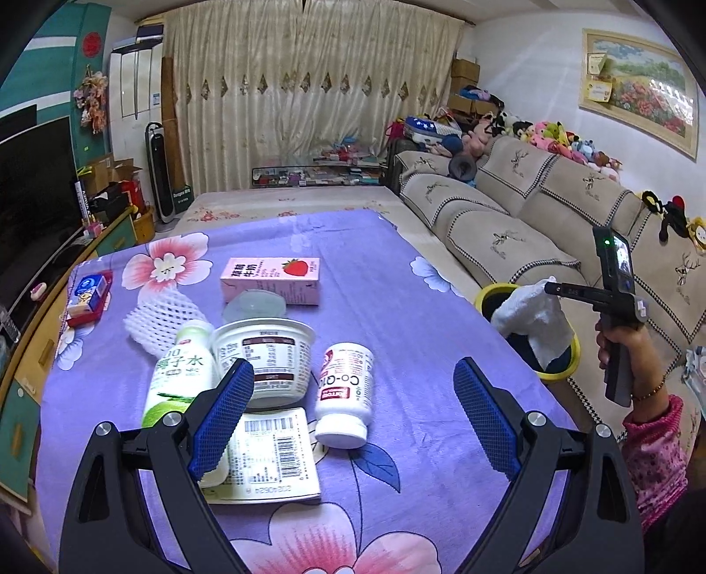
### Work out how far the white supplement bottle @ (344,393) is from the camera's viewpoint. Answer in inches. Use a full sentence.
The estimated depth of the white supplement bottle @ (344,393) from the camera is 7.7 in.

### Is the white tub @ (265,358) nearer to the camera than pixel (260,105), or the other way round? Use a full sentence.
Of pixel (260,105) and the white tub @ (265,358), the camera is closer to the white tub @ (265,358).

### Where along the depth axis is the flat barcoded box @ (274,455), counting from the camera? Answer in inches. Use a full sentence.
The flat barcoded box @ (274,455) appears at a camera distance of 6.4 in.

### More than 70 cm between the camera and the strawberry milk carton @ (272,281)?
nope

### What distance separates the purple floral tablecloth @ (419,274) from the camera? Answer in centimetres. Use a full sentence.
The purple floral tablecloth @ (419,274) sits 40.6 cm from the camera.

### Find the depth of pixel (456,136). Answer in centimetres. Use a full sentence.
The distance between the lens and pixel (456,136) is 198.5 cm.

